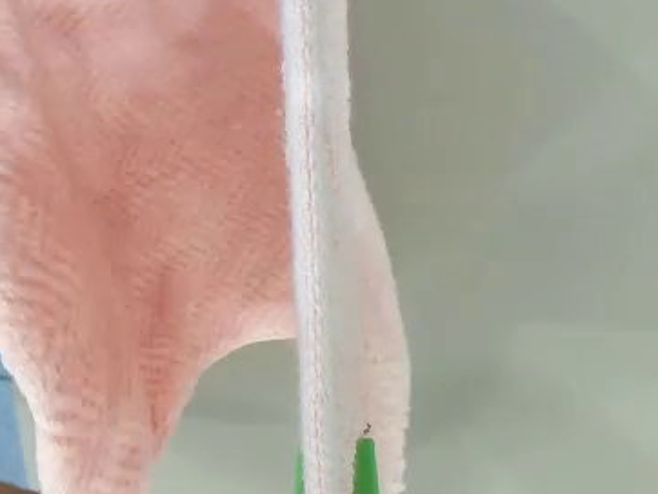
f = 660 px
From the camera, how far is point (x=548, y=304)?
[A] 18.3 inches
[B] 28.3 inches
[A]

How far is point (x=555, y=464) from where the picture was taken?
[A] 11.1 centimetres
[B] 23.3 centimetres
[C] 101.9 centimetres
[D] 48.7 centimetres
[D]

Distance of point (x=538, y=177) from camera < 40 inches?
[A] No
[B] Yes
[B]

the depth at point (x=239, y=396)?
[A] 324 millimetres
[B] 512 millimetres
[B]

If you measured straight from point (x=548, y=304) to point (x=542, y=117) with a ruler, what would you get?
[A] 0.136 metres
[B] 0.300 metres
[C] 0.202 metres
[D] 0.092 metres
[A]

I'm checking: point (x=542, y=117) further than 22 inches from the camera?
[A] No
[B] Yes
[A]

